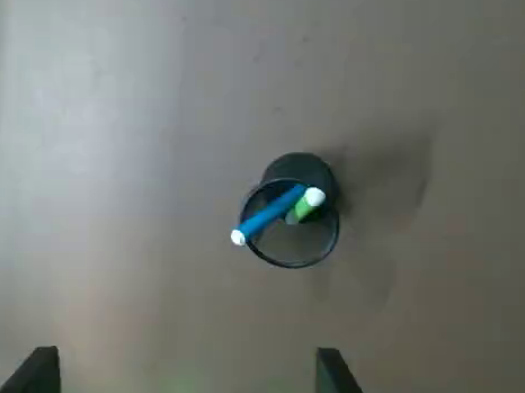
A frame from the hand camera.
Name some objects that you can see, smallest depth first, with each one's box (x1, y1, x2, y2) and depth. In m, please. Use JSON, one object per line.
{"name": "green marker", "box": [285, 187, 326, 225], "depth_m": 0.357}
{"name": "blue marker", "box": [231, 185, 306, 245], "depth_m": 0.380}

